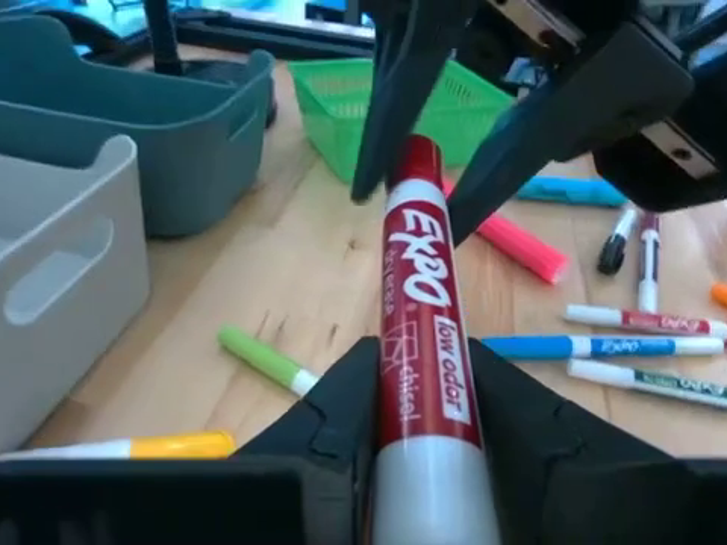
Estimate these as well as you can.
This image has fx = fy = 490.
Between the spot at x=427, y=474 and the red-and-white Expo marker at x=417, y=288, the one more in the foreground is the spot at x=427, y=474.
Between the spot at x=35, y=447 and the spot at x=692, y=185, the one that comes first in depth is the spot at x=692, y=185.
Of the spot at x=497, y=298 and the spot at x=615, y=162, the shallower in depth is the spot at x=615, y=162.
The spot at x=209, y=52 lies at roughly 57.6 cm from the camera.
